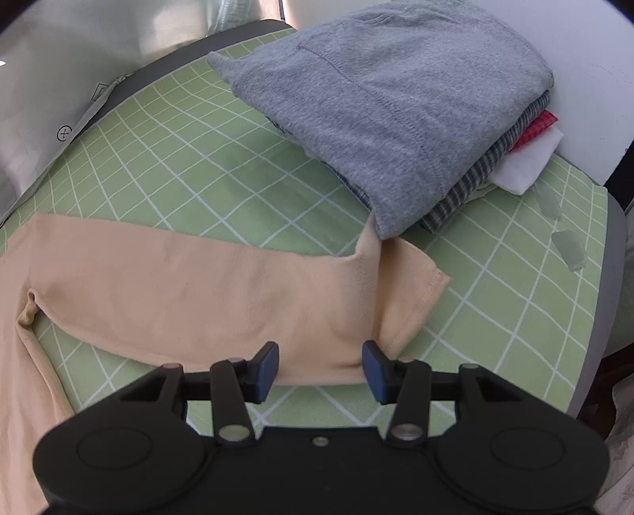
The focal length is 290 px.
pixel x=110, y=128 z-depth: 337mm
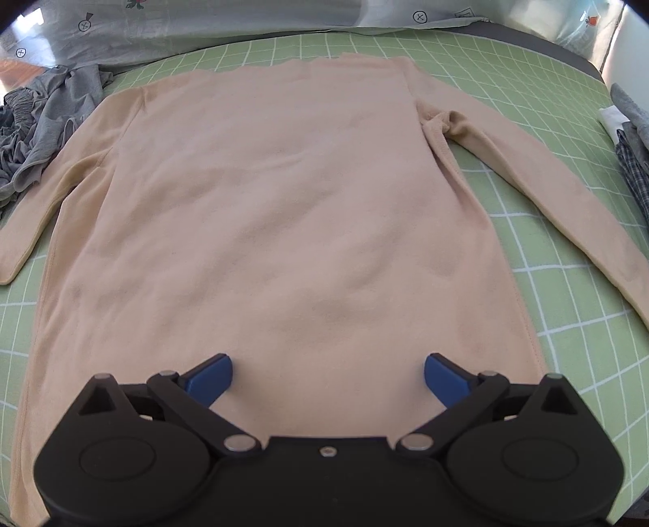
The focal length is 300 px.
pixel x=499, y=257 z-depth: 176mm
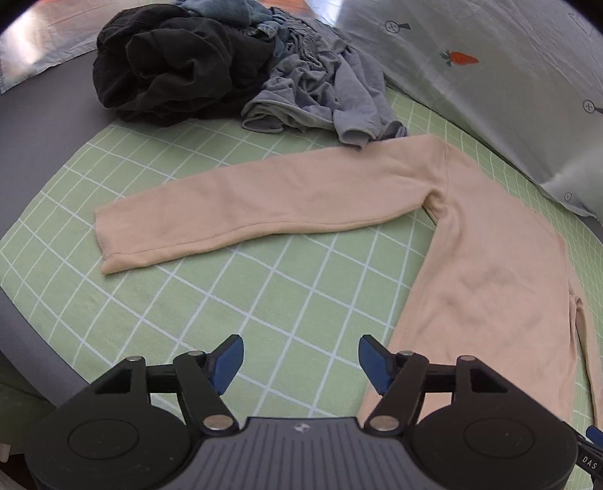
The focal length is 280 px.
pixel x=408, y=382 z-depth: 77mm
